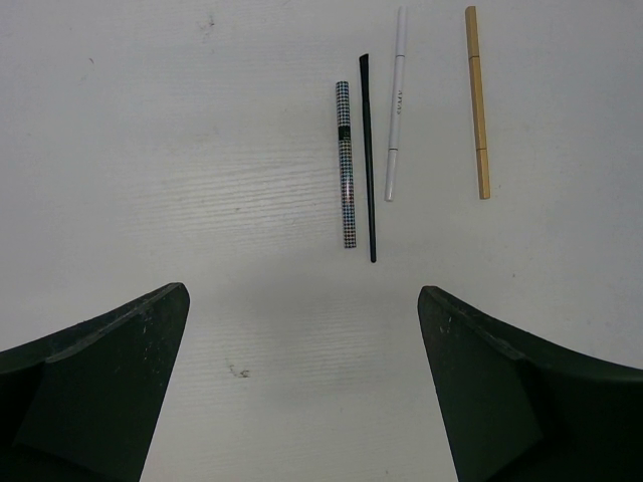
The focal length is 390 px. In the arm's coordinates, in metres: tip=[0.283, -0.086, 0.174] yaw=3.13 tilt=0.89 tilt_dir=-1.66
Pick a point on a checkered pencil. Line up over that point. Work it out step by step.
Checkered pencil: at (343, 85)
Going straight down, the gripper lands at: (292, 269)
Offset right in the image ≈ 0.038 m
Offset up in the image ≈ 0.141 m
Image right, in the arm's axes = (cos(yaw), sin(yaw)) = (cos(3.13), sin(3.13)) = (-1.000, 0.012)
Image up, in the arm's axes = (-sin(yaw), cos(yaw)) = (-0.012, -1.000)
Move = offset right × image right + offset up × image up = 0.038 × (-1.000, 0.012) + 0.141 × (-0.012, -1.000) = (-0.040, -0.141) m
Target = tip + move = (0.283, -0.086) + (-0.040, -0.141) = (0.243, -0.227) m
Length of the move = √((-0.040)² + (-0.141)²) = 0.147 m
Already lined up (within 0.02 m)? 0.147 ≥ 0.02, so no
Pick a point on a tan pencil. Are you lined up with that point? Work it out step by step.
Tan pencil: at (472, 45)
Going straight down, the gripper lands at: (292, 269)
Offset right in the image ≈ 0.141 m
Offset up in the image ≈ 0.178 m
Image right, in the arm's axes = (cos(yaw), sin(yaw)) = (cos(3.13), sin(3.13)) = (-1.000, 0.012)
Image up, in the arm's axes = (-sin(yaw), cos(yaw)) = (-0.012, -1.000)
Move = offset right × image right + offset up × image up = 0.141 × (-1.000, 0.012) + 0.178 × (-0.012, -1.000) = (-0.143, -0.176) m
Target = tip + move = (0.283, -0.086) + (-0.143, -0.176) = (0.140, -0.262) m
Length of the move = √((-0.143)² + (-0.176)²) = 0.227 m
Lined up (within 0.02 m)? 0.227 ≥ 0.02, so no
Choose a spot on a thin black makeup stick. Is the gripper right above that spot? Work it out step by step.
Thin black makeup stick: at (365, 57)
Going straight down, the gripper lands at: (292, 269)
Offset right in the image ≈ 0.056 m
Offset up in the image ≈ 0.166 m
Image right, in the arm's axes = (cos(yaw), sin(yaw)) = (cos(3.13), sin(3.13)) = (-1.000, 0.012)
Image up, in the arm's axes = (-sin(yaw), cos(yaw)) = (-0.012, -1.000)
Move = offset right × image right + offset up × image up = 0.056 × (-1.000, 0.012) + 0.166 × (-0.012, -1.000) = (-0.058, -0.165) m
Target = tip + move = (0.283, -0.086) + (-0.058, -0.165) = (0.225, -0.251) m
Length of the move = √((-0.058)² + (-0.165)²) = 0.175 m
Lined up (within 0.02 m)? 0.175 ≥ 0.02, so no
